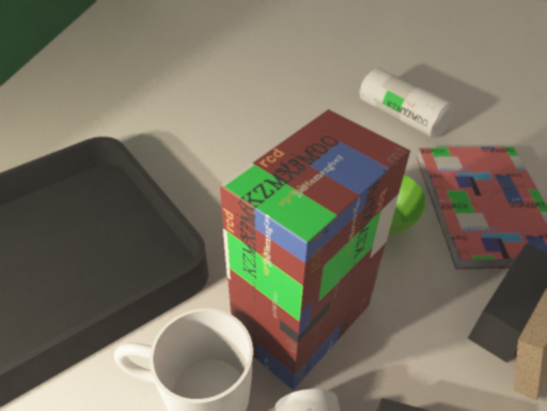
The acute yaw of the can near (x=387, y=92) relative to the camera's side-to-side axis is 46 deg.
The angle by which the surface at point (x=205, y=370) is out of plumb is 90 deg.
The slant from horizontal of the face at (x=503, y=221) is 0 deg.
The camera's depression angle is 46 deg.
